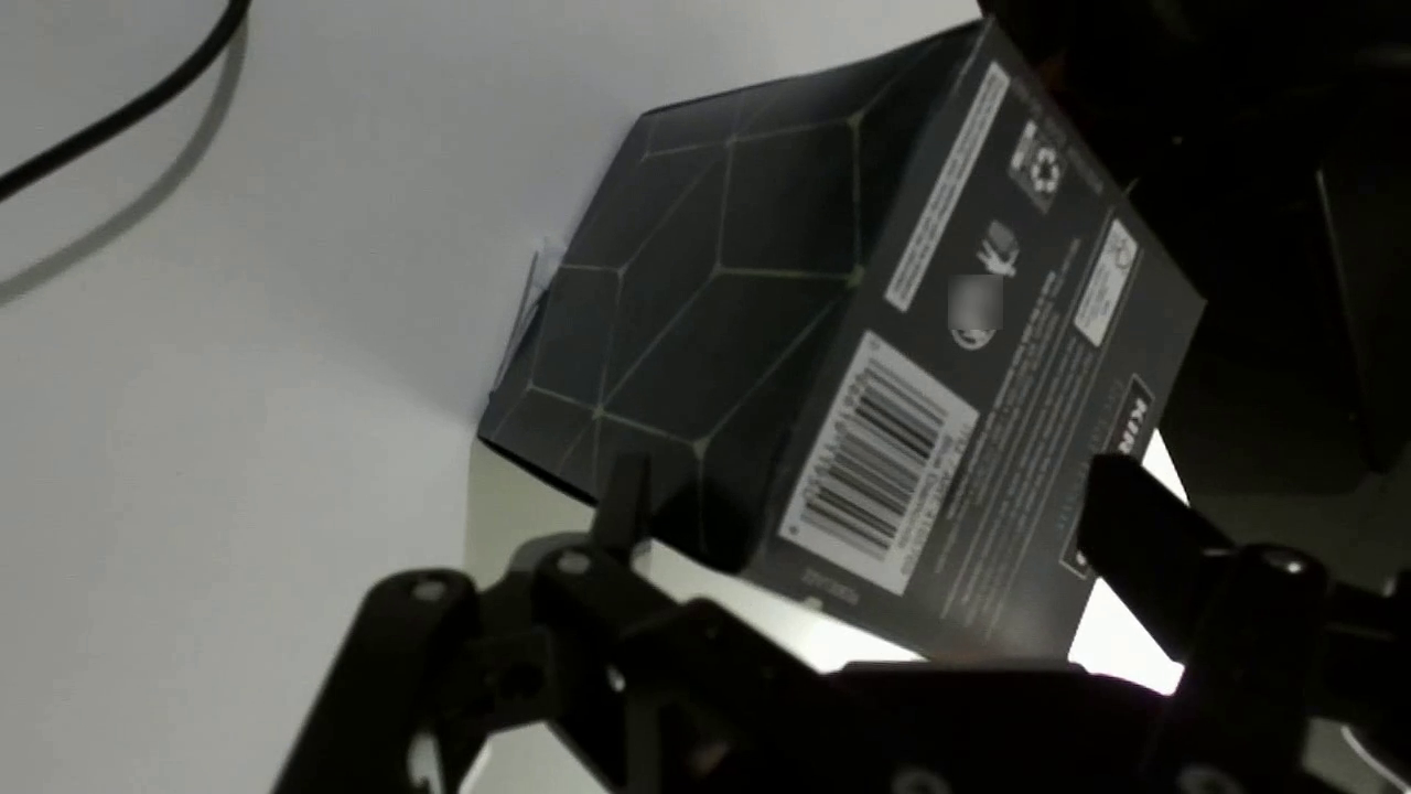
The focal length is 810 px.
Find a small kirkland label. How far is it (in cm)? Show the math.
Location: (943, 200)
Edges: (895, 305), (1002, 68)
Size in the image = sqrt((1002 - 895)^2 + (305 - 68)^2) = 260 px
Actual size ≈ 5.2 cm
Depth = focal length * actual size / size in the image = 810 * 5.2 / 260 = 16.2 cm
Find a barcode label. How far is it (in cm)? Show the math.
Location: (894, 437)
Edges: (838, 564), (924, 371)
Size in the image = sqrt((924 - 838)^2 + (564 - 371)^2) = 211 px
Actual size ≈ 4.2 cm
Depth = focal length * actual size / size in the image = 810 * 4.2 / 211 = 16.1 cm
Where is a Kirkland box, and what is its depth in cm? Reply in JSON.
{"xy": [869, 307], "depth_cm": 14.9}
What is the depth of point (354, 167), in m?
0.21
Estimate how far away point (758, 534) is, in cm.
14.4
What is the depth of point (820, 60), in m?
0.29
